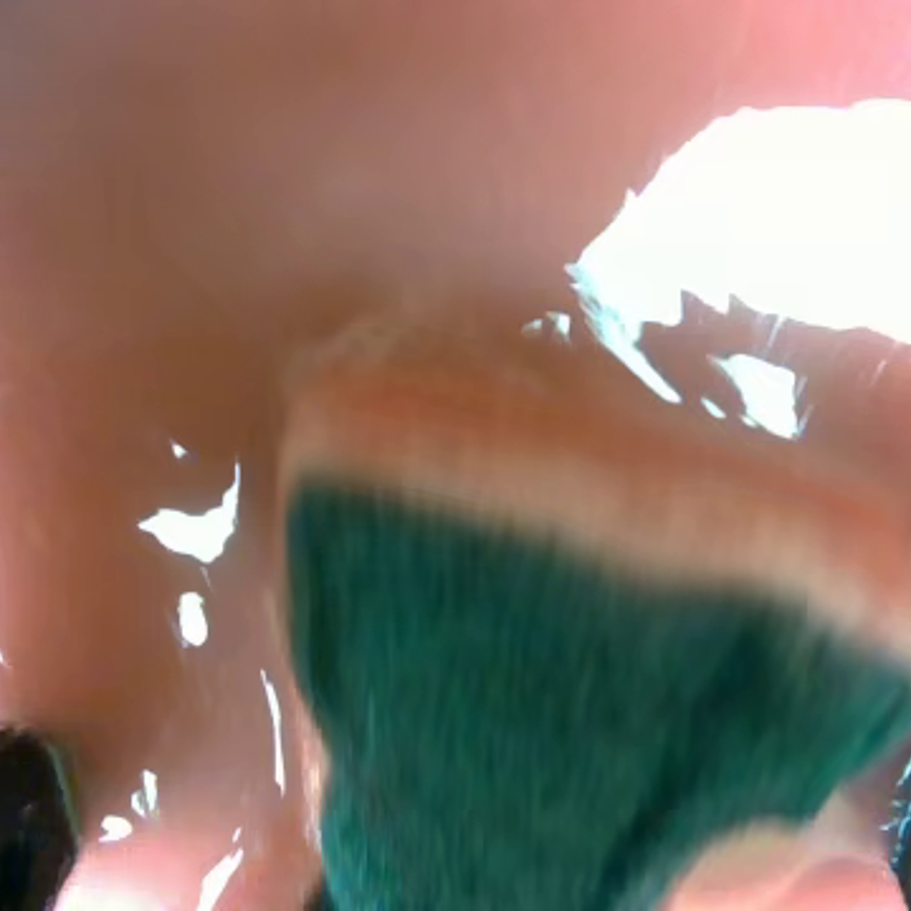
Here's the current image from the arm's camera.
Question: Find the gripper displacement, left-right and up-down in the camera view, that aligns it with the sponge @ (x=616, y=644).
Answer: Right 1.4 centimetres and up 2.0 centimetres.

